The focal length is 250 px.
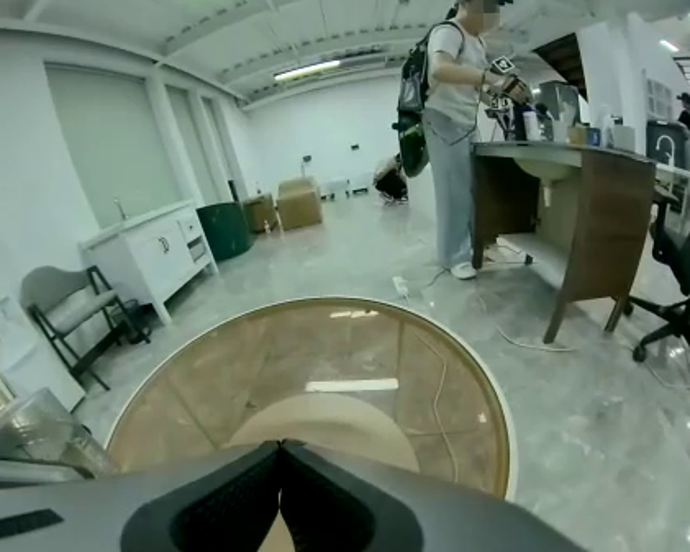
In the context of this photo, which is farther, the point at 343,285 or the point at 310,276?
the point at 310,276

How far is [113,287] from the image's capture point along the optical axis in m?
1.35

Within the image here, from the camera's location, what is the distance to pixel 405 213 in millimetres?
3314

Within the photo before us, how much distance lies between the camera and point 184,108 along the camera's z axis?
2.97m

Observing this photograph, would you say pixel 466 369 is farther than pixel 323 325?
No

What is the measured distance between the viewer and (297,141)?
494.4cm

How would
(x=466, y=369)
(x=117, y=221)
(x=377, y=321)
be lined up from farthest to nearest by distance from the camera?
(x=117, y=221) > (x=377, y=321) > (x=466, y=369)

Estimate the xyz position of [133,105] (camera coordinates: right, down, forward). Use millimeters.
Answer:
(-2266, -2133, 1972)

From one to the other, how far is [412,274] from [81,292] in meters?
2.35

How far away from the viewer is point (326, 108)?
15.320 feet

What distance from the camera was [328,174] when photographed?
5.29 m

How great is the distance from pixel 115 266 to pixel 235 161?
352.2 cm

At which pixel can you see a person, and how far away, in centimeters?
[458, 123], 126.6 centimeters

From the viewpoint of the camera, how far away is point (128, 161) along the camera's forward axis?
1898 millimetres

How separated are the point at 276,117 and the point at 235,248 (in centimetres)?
357.3

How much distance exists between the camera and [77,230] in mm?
1185

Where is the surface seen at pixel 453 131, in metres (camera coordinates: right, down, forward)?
(0.612, -0.788, 1.297)

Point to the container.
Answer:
(30, 426)

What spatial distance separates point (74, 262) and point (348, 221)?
3.00 m
